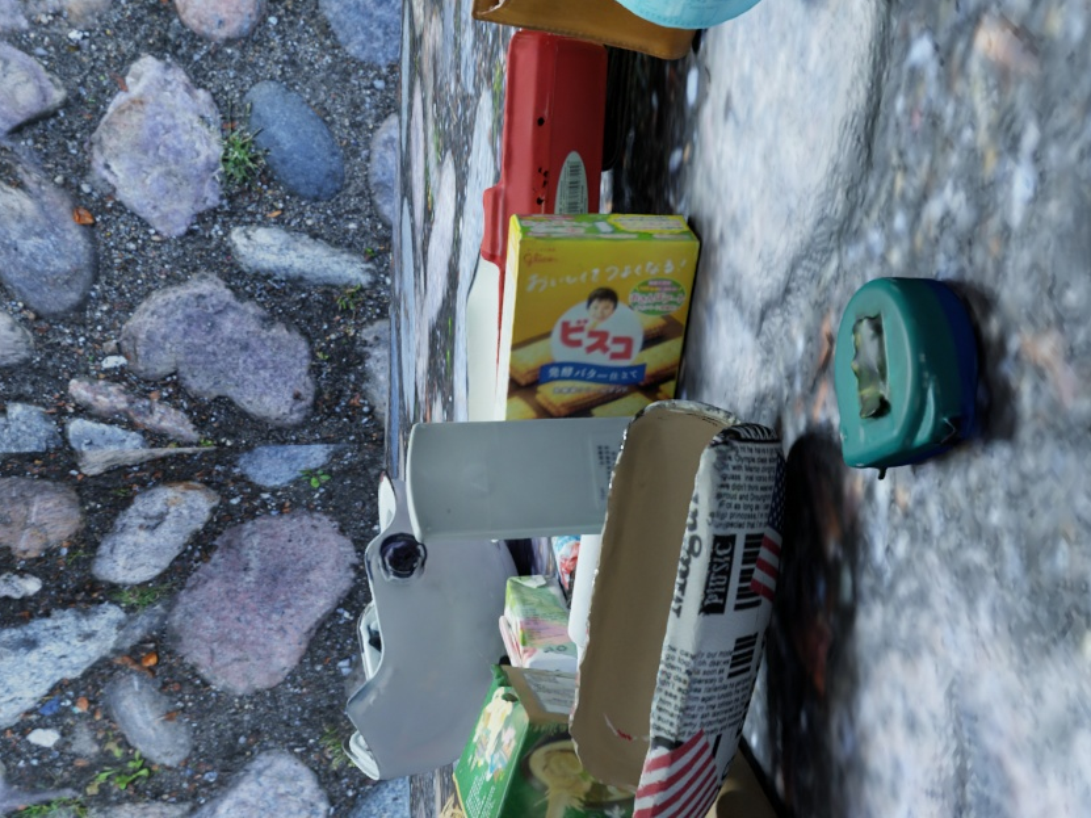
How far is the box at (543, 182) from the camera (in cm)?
67.5
